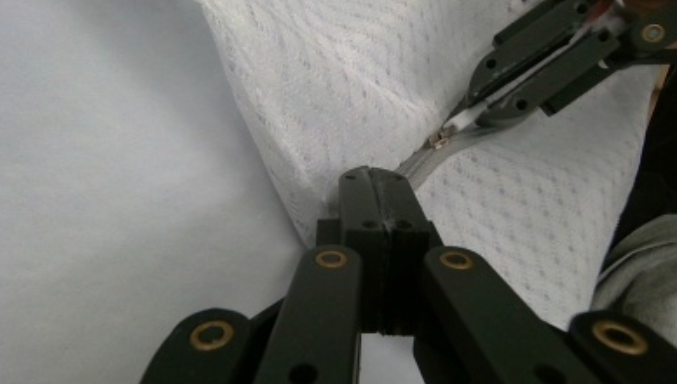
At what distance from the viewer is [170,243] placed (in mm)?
88

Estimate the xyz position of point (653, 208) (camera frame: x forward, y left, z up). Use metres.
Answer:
(0.326, -0.269, -0.014)

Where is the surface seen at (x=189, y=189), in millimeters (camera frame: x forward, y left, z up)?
(92, 37, 1)

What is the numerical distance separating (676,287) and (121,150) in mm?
303

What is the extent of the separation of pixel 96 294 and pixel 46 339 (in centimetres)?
1.2

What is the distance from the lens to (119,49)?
0.300ft

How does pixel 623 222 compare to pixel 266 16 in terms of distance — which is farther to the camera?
pixel 623 222

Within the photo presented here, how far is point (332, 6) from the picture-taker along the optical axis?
4.82 inches

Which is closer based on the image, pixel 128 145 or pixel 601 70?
pixel 128 145

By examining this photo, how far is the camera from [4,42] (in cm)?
8.1

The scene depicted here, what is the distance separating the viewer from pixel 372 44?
4.93 inches

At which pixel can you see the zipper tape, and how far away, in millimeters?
(424, 161), 124 millimeters

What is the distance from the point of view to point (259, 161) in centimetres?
10.1

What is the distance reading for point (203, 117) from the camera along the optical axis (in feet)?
0.32

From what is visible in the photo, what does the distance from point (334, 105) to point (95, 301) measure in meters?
0.08

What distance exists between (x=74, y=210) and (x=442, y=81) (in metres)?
0.12

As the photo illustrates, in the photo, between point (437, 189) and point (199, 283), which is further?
point (437, 189)

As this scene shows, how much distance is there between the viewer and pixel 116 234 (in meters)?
0.08
